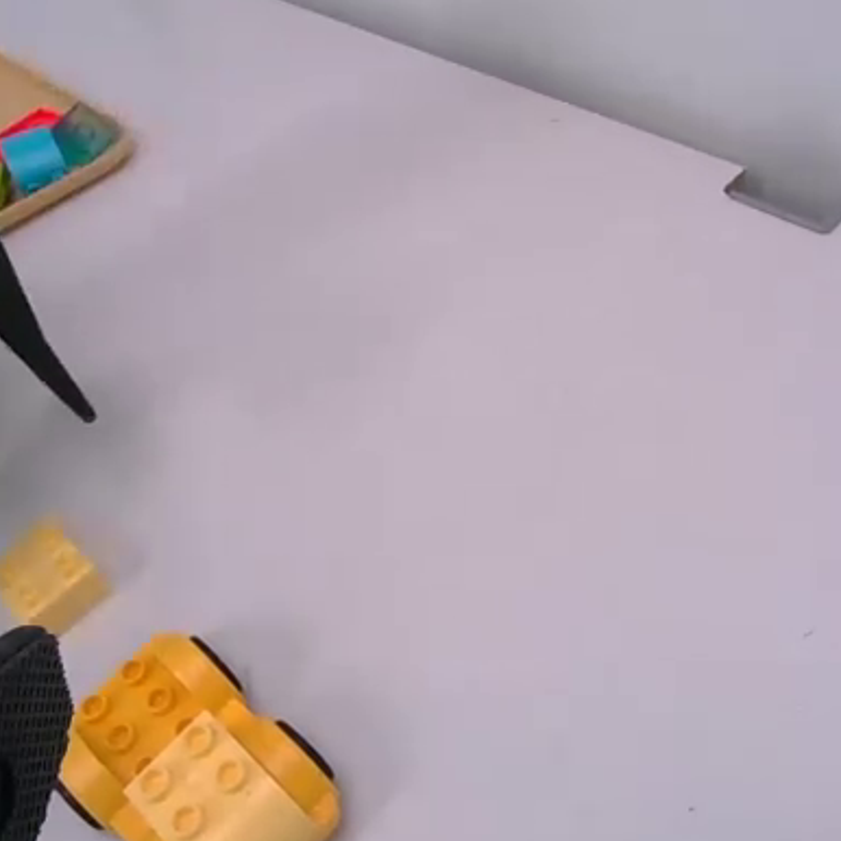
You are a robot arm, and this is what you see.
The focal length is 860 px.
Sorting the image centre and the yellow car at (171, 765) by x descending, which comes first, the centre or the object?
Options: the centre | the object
the centre
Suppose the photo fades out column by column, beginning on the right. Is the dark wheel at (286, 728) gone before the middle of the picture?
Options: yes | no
no
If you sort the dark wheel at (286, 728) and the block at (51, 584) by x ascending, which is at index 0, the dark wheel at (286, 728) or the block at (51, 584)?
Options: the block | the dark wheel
the block
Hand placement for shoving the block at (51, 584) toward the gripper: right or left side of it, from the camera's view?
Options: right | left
left
